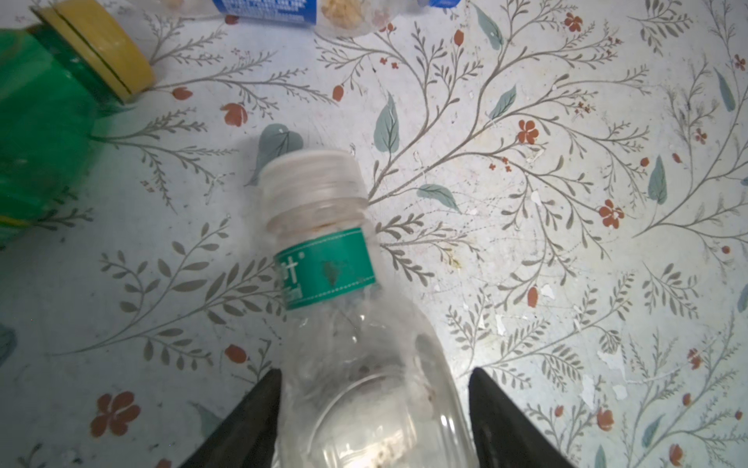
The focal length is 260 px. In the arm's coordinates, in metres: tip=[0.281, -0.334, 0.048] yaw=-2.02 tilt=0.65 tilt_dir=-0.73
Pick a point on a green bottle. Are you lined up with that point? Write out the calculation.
Green bottle: pixel (74, 67)
Going straight down, the gripper lands at: (357, 357)
Gap right in the picture ~ -0.107 m
Gap up in the picture ~ 0.107 m
Picture right, in the arm's axes = (cos(yaw), sin(yaw)) = (cos(-2.02), sin(-2.02)) = (-0.434, -0.901)
Picture up, in the arm's axes = (-sin(yaw), cos(yaw)) = (0.901, -0.434)
Move = gap right * picture right + gap up * picture up = -0.107 * (-0.434, -0.901) + 0.107 * (0.901, -0.434) = (0.143, 0.050) m
Target = tip + move = (0.281, -0.334) + (0.143, 0.050) = (0.424, -0.284) m
Distance to move = sqrt(0.143**2 + 0.050**2) = 0.151 m
Lined up (within 0.02 m)? 0.151 >= 0.02, so no
